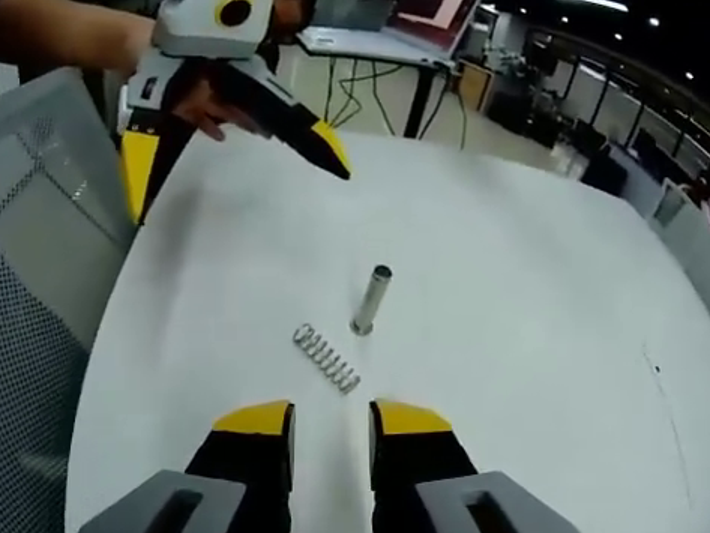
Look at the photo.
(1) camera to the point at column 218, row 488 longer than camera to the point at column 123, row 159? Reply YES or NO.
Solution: NO
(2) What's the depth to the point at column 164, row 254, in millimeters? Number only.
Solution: 234
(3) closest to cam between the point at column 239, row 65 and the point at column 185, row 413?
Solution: point at column 185, row 413
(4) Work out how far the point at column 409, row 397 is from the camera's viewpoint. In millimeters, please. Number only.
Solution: 195
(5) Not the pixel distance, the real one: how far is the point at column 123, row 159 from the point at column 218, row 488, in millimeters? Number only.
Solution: 148
